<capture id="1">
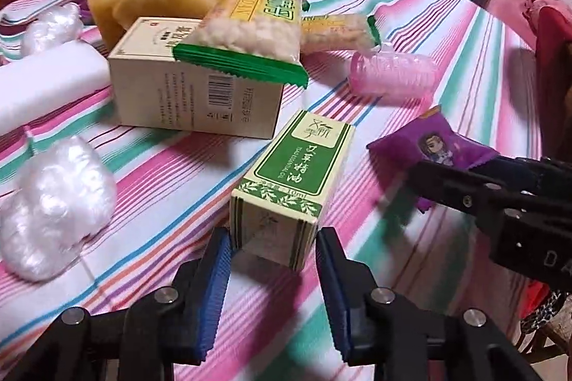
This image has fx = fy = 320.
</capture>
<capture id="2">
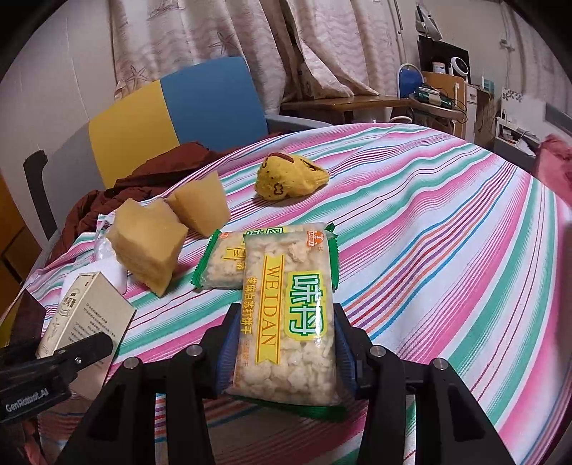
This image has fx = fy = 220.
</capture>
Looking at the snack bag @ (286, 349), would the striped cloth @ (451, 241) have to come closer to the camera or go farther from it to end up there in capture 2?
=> closer
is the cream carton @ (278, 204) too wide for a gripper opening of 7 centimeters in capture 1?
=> no
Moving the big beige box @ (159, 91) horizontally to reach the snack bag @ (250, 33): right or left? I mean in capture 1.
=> right
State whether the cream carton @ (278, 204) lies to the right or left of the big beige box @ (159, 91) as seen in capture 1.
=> right
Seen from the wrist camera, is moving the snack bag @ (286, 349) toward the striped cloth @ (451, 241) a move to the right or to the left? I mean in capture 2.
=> right
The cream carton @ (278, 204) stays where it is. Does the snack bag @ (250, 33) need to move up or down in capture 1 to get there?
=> down
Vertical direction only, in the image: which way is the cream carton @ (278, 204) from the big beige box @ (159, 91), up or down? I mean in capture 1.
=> down
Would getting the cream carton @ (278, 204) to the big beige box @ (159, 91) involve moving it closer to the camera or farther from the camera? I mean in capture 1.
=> farther
